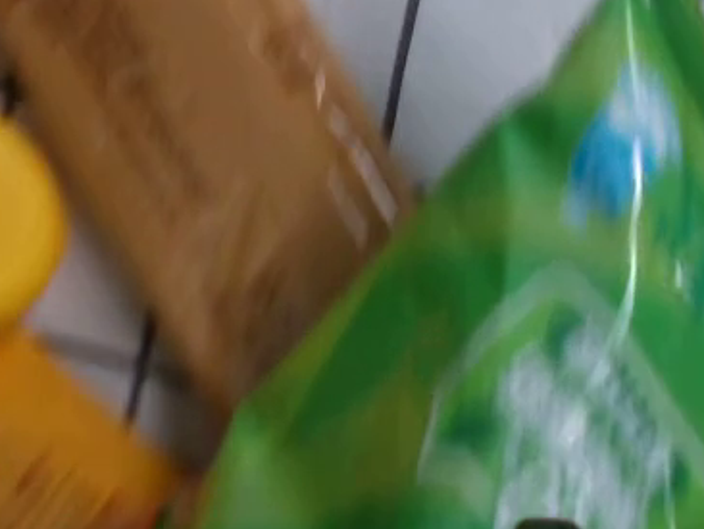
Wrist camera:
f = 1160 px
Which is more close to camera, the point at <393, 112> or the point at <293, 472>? point at <293, 472>
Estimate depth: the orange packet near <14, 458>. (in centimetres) 23.2
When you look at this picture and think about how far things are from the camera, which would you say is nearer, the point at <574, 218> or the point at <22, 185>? point at <574, 218>
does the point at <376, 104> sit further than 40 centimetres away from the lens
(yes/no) no
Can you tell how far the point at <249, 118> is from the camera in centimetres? 22.3
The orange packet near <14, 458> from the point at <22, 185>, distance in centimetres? 5.3
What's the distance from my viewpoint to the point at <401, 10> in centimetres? 23.0
